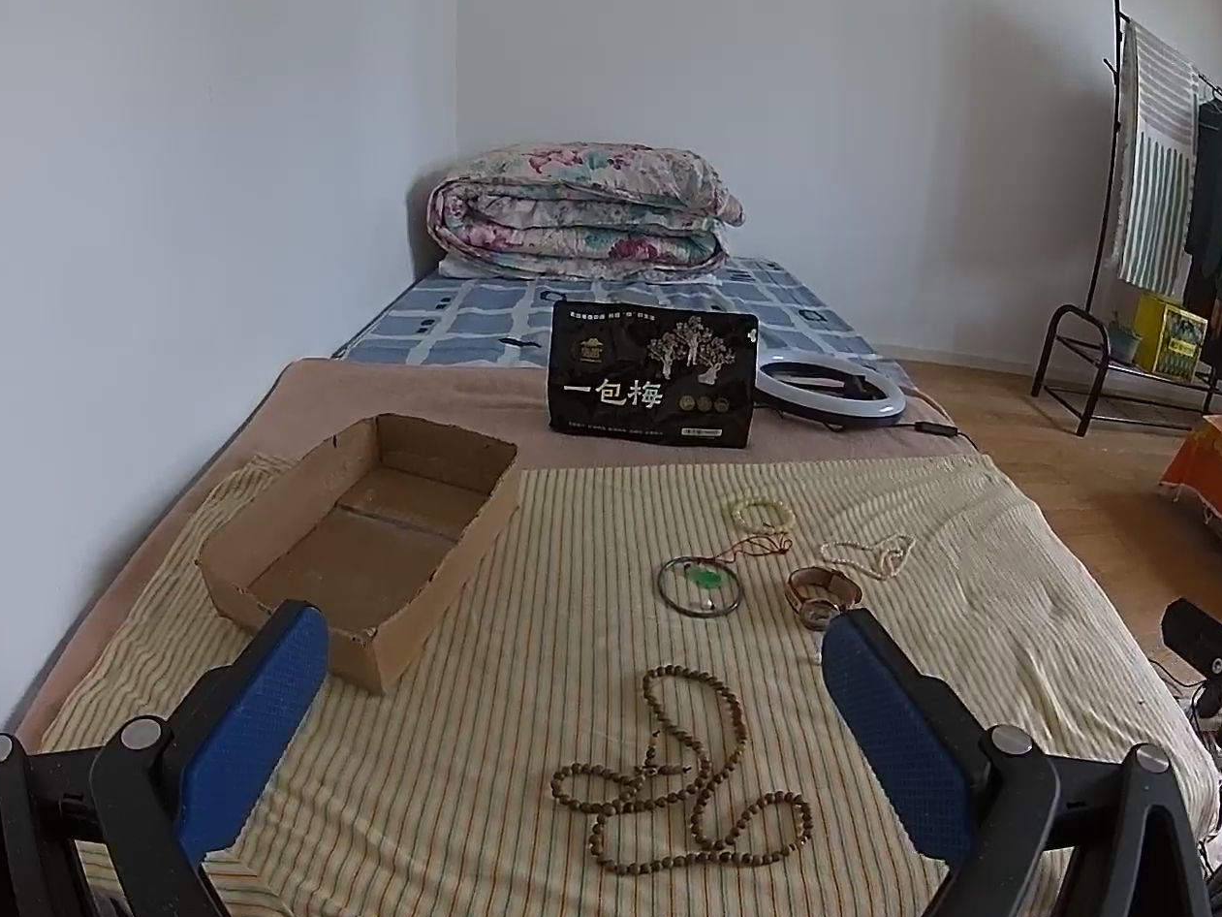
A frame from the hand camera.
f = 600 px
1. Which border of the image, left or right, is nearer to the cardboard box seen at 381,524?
left
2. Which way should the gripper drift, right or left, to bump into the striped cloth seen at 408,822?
left
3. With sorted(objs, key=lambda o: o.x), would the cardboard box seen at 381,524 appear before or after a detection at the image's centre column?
before
